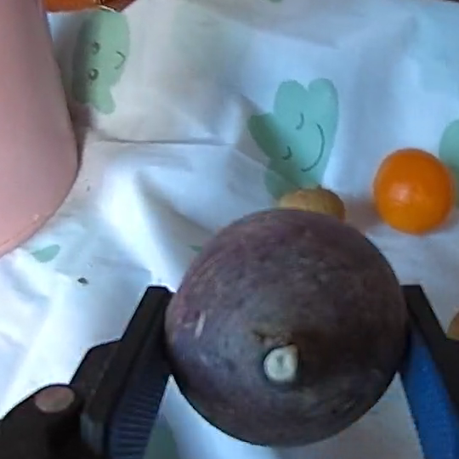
Suppose a sound pulse were emitted from the camera. Which would it hit later, the small orange at column 413, row 185 or the wrinkled fruit at column 286, row 323?

The small orange

To turn away from the small orange at column 413, row 185, should the wrist camera pan right or left?

Left

If a sonar at the camera pinged, whose echo would come back last, the small orange at column 413, row 185 or the wrinkled fruit at column 286, row 323?

The small orange

If a tool sweeps the small orange at column 413, row 185 rightward in the camera image, does the small orange at column 413, row 185 get closer to the wrinkled fruit at column 286, row 323?

No

